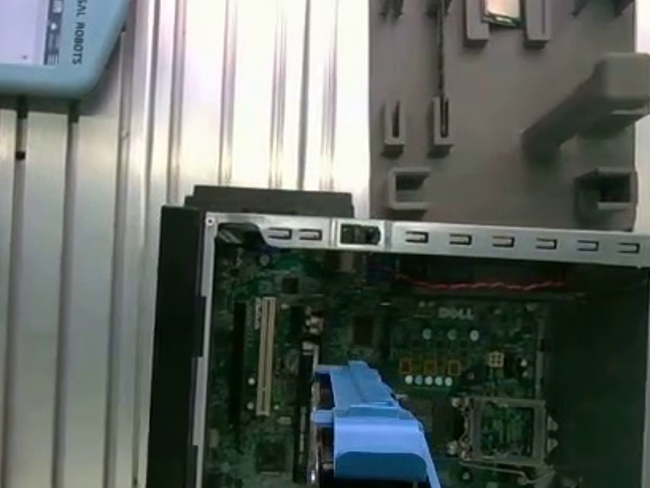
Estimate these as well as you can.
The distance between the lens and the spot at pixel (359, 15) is 51.4 centimetres.
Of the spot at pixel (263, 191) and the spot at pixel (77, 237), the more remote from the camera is the spot at pixel (77, 237).
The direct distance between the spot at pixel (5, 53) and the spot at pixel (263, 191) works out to 25.8 centimetres.
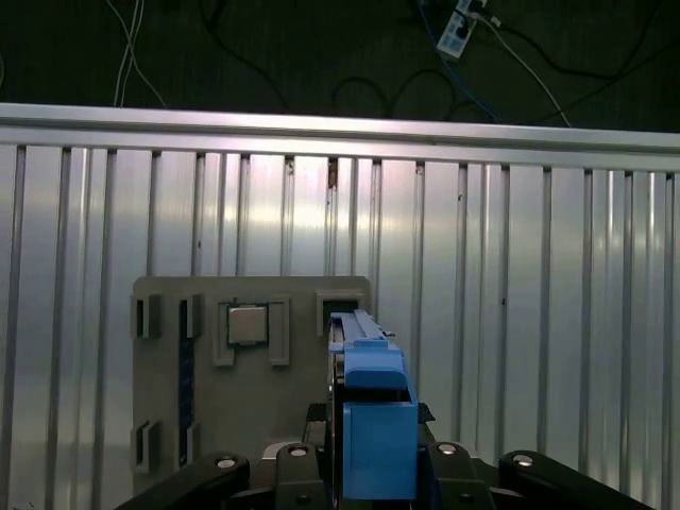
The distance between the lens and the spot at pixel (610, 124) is 127.8 centimetres.
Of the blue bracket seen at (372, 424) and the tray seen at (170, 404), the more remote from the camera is the tray.
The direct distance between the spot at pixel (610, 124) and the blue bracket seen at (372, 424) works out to 149.7 centimetres.
